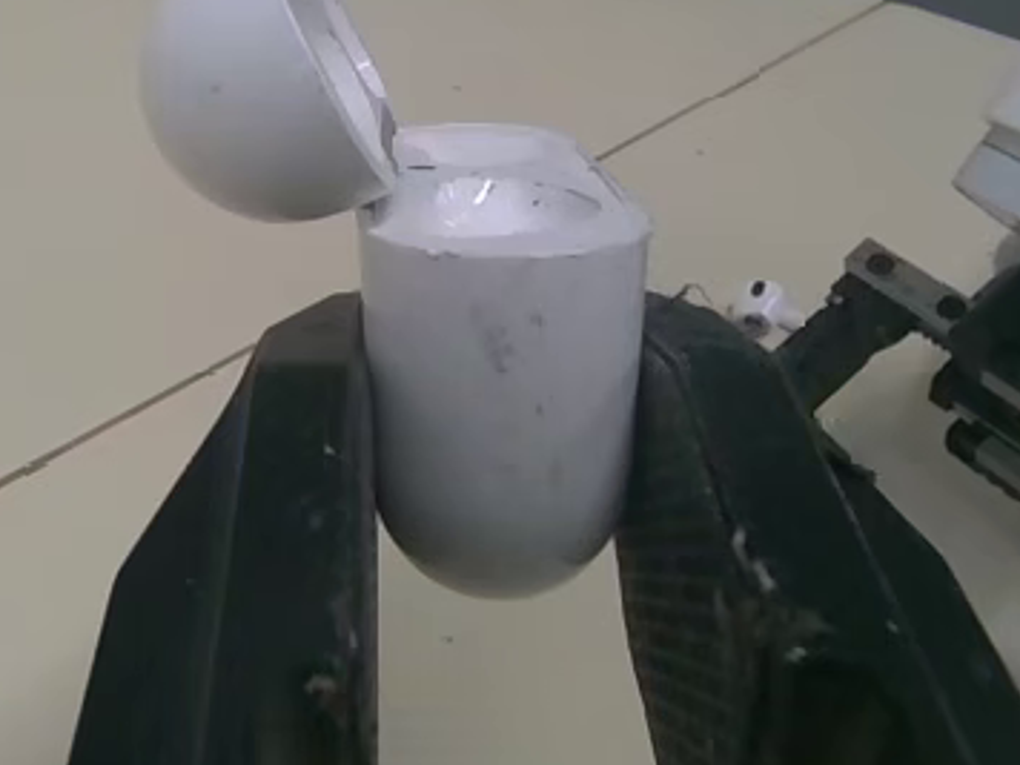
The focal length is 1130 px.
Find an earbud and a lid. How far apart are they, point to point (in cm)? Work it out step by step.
Earbud: pixel (757, 308), depth ~ 33.0 cm
Lid: pixel (267, 113), depth ~ 7.5 cm
Offset across the image ~ 11.8 cm
Depth offset = 33.0 - 7.5 = 25.5 cm
Total distance = sqrt(offset across the image**2 + depth offset**2) = sqrt(11.8**2 + 25.5**2) = 28.1 cm
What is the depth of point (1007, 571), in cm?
25.8
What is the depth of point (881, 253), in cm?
25.1
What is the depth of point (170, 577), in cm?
6.4
